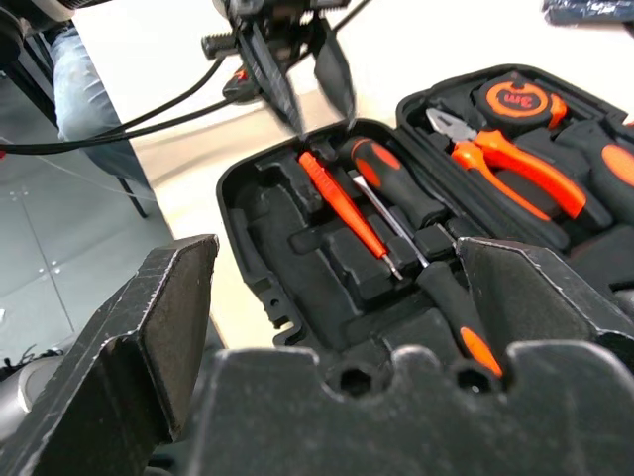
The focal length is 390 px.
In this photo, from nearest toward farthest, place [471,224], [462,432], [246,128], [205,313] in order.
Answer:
[462,432] < [205,313] < [471,224] < [246,128]

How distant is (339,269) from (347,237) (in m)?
0.021

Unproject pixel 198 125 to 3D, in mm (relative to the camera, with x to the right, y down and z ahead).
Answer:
(-107, -102, 366)

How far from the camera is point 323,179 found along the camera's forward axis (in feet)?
0.890

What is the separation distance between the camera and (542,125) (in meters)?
0.291

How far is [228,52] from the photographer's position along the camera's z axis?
281 millimetres

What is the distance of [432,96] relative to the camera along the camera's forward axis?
321 mm

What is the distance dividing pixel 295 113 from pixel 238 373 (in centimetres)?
22.2

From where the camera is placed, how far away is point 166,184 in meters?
0.319

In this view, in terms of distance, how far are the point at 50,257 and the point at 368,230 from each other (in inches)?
53.56

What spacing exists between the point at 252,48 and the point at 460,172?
0.157m

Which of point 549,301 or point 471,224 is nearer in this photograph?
point 549,301

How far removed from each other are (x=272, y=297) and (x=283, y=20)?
17.8 centimetres

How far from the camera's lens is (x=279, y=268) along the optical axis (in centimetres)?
25.4

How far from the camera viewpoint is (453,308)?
8.17 inches

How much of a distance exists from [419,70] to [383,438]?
1.314ft

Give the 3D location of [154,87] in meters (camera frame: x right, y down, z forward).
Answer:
(-0.170, -0.157, 0.419)

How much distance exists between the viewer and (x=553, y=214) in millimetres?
248

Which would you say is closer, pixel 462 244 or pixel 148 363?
pixel 148 363

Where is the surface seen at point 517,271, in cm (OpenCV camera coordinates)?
(3.9, 0.7, 7.6)

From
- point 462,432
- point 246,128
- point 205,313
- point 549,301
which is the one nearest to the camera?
point 462,432

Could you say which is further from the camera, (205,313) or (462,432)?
(205,313)

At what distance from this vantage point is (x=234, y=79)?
1.264ft
